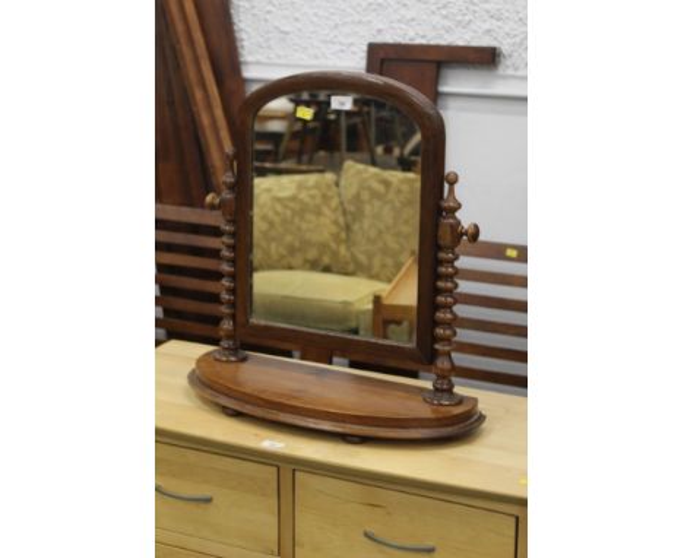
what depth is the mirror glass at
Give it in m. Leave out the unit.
2.78

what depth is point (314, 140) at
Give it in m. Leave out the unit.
2.83

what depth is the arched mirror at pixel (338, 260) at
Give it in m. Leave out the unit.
2.78

